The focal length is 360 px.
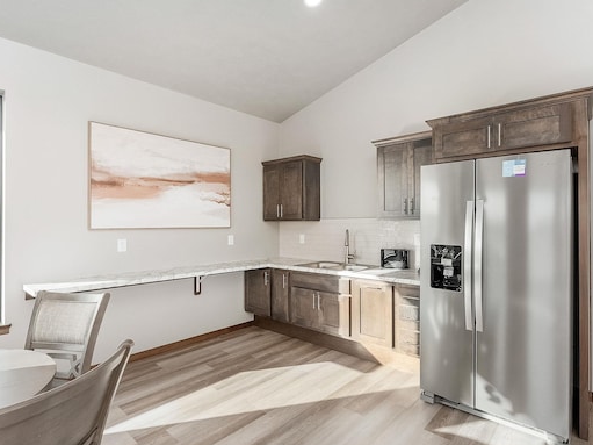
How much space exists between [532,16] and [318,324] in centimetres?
351

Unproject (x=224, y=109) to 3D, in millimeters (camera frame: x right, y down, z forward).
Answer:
(-875, -1391, 4482)

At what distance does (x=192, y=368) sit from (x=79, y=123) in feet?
8.12

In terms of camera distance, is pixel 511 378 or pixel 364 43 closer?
pixel 511 378

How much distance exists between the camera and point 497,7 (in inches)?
125

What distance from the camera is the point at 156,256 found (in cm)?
389

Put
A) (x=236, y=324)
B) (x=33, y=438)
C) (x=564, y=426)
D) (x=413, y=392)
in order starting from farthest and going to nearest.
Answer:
(x=236, y=324) > (x=413, y=392) > (x=564, y=426) > (x=33, y=438)

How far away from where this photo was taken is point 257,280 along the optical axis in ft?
14.9

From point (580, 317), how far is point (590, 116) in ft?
4.42

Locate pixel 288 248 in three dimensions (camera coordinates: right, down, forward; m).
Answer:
(-0.10, 0.36, 5.06)

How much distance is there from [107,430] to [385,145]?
331 cm

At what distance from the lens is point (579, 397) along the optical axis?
2.18 meters

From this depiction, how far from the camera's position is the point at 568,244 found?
208 cm

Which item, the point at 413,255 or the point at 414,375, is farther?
the point at 413,255

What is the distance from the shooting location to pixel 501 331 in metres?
2.32

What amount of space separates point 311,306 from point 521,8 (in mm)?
3453

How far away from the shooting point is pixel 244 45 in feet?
11.4

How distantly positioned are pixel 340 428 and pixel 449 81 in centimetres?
326

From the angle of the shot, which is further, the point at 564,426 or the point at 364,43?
the point at 364,43

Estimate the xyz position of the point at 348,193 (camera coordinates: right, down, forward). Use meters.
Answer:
(0.65, -0.36, 4.37)

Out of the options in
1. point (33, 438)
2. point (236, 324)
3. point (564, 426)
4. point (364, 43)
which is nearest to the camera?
point (33, 438)

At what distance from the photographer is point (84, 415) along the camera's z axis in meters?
0.99

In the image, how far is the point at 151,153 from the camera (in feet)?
12.5
